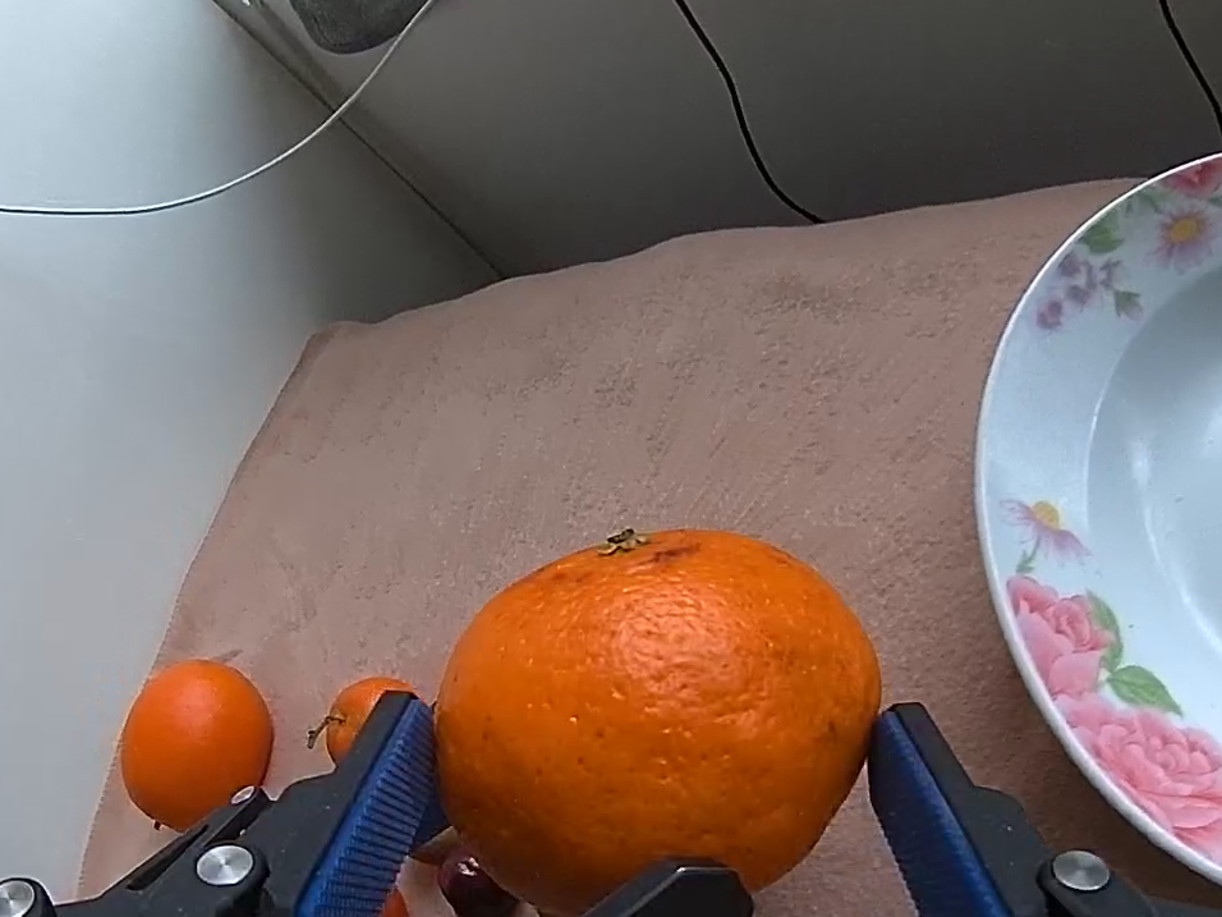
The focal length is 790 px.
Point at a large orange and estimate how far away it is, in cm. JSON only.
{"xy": [657, 706], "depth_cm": 10.0}
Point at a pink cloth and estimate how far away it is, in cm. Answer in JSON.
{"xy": [637, 391], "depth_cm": 27.1}
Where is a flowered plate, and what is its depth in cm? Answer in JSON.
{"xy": [1034, 416], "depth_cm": 15.8}
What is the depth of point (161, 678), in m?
0.277
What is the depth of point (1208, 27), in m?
0.231
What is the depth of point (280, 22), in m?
0.403
